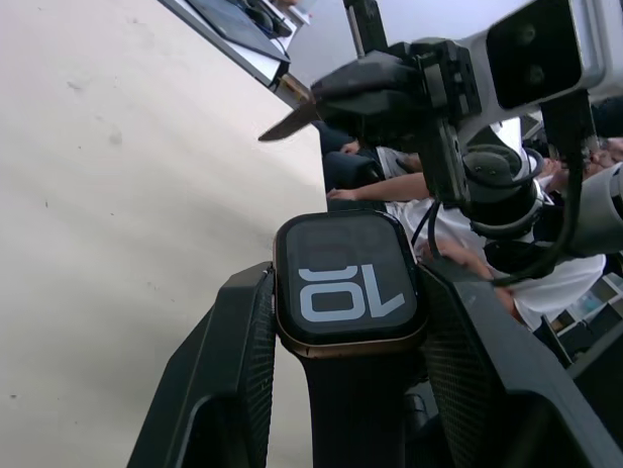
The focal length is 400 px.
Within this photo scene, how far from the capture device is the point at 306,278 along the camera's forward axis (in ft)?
0.311

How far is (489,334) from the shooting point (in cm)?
6.4

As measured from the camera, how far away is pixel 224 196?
0.325 meters

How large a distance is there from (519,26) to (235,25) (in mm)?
831

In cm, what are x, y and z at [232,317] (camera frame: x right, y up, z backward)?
(-1.5, -1.6, -7.5)

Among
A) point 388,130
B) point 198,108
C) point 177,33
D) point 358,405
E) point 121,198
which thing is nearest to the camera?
point 358,405

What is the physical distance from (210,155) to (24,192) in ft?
0.579

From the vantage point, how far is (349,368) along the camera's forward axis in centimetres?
8.7

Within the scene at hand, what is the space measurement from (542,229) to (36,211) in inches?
13.06

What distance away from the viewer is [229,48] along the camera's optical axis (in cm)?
76.0

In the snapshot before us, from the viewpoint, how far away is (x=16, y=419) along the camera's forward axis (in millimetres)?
133

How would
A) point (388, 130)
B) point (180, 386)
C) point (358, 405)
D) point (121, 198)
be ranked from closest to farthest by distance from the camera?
point (180, 386), point (358, 405), point (388, 130), point (121, 198)

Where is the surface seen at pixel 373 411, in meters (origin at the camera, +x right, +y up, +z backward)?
(0.013, -0.039, -0.087)

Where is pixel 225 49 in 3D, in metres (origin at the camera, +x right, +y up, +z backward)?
(-0.166, 0.353, -0.761)

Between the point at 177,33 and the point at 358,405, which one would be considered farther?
the point at 177,33

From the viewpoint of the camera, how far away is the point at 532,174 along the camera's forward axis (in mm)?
297

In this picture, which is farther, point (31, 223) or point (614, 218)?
point (614, 218)

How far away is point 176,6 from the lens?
72.6 centimetres

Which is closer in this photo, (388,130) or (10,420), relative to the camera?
(10,420)

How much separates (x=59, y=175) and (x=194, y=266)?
90 millimetres

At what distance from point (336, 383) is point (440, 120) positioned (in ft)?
0.470

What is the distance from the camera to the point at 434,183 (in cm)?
19.5

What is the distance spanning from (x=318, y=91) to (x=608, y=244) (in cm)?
24.7
